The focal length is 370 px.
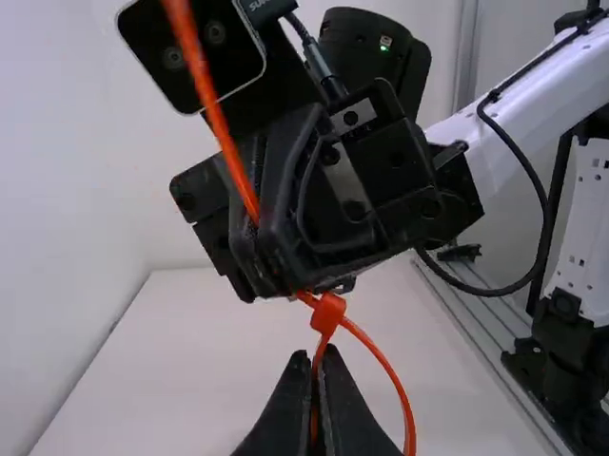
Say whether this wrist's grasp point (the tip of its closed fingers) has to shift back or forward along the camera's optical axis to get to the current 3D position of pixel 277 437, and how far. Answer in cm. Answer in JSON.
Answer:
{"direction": "back", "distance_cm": 3.9}

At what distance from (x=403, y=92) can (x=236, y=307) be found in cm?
66.2

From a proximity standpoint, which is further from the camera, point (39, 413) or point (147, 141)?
point (147, 141)

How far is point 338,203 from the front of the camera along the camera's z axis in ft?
0.438

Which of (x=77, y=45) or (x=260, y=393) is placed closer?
(x=260, y=393)

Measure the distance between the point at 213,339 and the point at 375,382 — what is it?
12.18 inches

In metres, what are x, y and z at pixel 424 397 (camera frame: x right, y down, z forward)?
(0.167, 0.248, 0.551)

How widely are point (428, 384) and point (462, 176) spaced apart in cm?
43.1

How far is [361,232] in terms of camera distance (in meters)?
0.134

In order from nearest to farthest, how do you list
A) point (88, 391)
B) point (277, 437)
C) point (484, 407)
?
1. point (277, 437)
2. point (484, 407)
3. point (88, 391)

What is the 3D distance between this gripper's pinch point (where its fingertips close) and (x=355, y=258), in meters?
0.036

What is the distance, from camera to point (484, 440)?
1.577ft

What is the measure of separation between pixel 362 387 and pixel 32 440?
47.2 centimetres

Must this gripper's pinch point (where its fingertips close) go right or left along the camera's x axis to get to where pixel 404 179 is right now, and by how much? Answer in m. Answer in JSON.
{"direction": "right", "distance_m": 0.038}

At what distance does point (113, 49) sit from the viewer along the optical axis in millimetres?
772

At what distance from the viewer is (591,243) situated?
1.240 ft

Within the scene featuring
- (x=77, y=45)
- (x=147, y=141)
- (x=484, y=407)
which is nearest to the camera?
(x=484, y=407)

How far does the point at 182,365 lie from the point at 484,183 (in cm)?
57.3

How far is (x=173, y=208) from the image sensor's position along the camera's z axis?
3.002 feet

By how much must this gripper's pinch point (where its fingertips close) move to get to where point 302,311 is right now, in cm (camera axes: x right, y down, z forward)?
(-2.3, 13.3, 68.4)

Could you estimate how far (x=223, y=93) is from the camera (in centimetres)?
14.7

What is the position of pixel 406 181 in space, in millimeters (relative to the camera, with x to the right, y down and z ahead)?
(39, -21, 156)

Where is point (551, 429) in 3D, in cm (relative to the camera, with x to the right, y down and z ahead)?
(30.2, 25.2, 46.6)

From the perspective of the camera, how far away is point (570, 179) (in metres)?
0.630

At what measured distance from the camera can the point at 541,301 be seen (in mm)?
440

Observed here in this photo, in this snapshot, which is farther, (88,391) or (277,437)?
(88,391)

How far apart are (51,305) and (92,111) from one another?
400 mm
